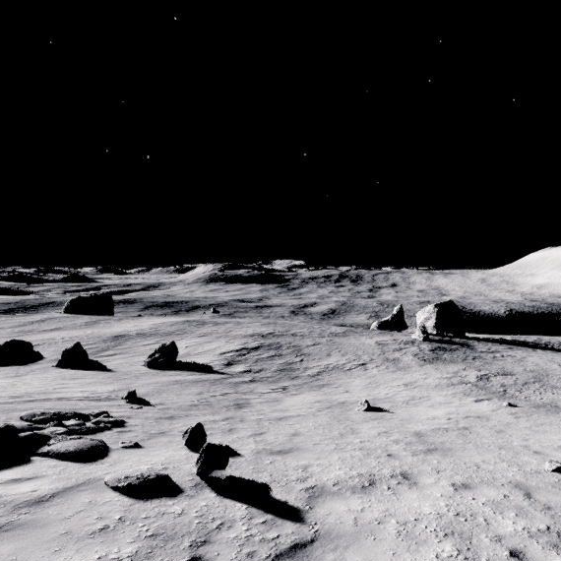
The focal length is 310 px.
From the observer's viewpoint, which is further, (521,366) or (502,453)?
(521,366)

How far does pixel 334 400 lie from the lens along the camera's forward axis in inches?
663

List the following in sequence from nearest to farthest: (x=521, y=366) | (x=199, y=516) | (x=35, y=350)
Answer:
(x=199, y=516), (x=521, y=366), (x=35, y=350)

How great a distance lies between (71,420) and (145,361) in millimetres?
18239

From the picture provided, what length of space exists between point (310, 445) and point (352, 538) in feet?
15.3

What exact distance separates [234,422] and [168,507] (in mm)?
6848

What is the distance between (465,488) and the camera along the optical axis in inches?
242

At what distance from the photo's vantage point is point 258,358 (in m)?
30.9

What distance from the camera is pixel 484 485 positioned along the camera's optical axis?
6282 mm

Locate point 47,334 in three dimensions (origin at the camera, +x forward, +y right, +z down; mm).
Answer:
(54339, -38703, 9146)

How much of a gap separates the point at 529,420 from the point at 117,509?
14101mm

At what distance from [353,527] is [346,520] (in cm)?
22

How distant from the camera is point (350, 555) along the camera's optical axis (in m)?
4.10

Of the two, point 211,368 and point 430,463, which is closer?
point 430,463

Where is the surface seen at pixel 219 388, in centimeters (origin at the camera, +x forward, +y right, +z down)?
(1976, -369, 673)

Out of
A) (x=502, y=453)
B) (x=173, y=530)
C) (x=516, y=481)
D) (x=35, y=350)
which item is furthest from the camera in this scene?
(x=35, y=350)

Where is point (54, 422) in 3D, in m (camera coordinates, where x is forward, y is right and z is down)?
(9.67, -6.65, 4.24)

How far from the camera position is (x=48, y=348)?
4168cm

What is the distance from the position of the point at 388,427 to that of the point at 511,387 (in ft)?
43.0

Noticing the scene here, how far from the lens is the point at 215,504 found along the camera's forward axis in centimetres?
532

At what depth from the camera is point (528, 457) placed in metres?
8.07

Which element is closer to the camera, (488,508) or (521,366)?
(488,508)

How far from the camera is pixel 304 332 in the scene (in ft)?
161
